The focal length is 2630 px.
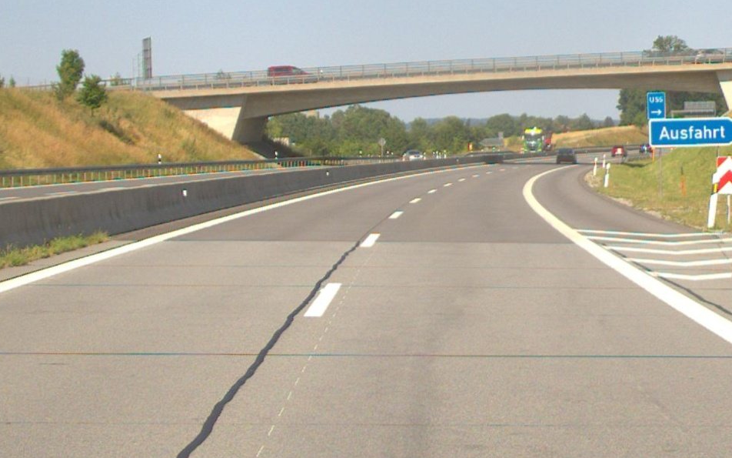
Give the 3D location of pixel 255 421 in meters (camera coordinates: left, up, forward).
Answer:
(0.61, -1.06, 14.70)

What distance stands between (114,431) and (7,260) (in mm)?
18615

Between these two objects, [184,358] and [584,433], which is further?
[184,358]

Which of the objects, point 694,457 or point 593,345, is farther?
point 593,345

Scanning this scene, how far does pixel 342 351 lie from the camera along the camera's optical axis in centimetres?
1965

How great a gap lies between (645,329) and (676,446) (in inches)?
344

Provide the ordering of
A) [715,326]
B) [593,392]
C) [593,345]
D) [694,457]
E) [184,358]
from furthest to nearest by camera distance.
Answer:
[715,326] → [593,345] → [184,358] → [593,392] → [694,457]

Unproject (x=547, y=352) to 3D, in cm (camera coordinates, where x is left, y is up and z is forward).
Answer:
(-135, -92, 1965)

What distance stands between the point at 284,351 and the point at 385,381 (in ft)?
7.53

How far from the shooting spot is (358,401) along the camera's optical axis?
52.4 feet

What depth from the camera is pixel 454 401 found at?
1594 centimetres

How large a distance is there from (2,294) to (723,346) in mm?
8993

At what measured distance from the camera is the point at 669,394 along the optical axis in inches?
647

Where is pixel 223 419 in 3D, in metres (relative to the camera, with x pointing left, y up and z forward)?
(0.79, -1.05, 14.72)

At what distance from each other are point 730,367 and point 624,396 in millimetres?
2429

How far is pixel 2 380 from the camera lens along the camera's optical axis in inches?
674

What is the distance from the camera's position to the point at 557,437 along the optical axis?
13875mm

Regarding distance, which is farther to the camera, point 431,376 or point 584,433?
point 431,376

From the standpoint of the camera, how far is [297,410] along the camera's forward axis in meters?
15.4

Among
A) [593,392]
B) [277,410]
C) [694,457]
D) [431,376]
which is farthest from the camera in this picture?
[431,376]

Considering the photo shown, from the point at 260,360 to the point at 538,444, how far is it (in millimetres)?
5490

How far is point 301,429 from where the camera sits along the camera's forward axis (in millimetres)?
14221

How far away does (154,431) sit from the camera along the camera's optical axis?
1423cm
